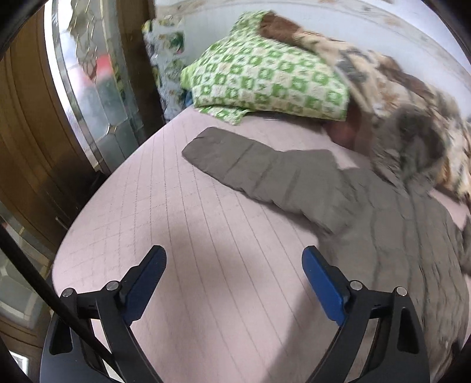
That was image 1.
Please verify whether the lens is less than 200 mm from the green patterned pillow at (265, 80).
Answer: nope
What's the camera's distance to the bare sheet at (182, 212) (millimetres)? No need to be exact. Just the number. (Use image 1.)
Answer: 326
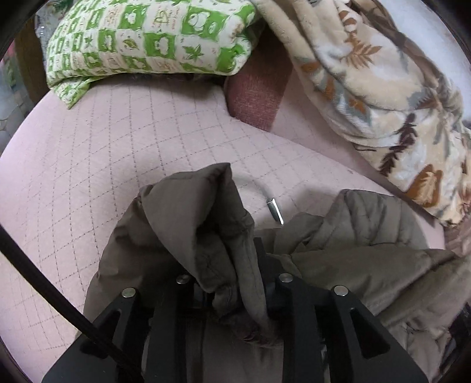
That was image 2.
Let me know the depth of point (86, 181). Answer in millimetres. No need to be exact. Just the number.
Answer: 173
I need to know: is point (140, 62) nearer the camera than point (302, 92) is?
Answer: yep
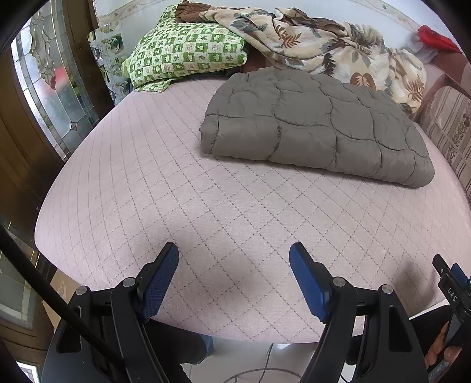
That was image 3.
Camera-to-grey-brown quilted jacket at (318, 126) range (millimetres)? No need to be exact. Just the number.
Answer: 248
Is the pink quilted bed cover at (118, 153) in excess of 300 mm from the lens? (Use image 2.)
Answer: nope
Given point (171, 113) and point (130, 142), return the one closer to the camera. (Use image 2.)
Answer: point (130, 142)
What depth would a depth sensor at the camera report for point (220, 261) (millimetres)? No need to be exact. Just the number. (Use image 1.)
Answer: 263
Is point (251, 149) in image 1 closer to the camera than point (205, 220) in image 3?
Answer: nope
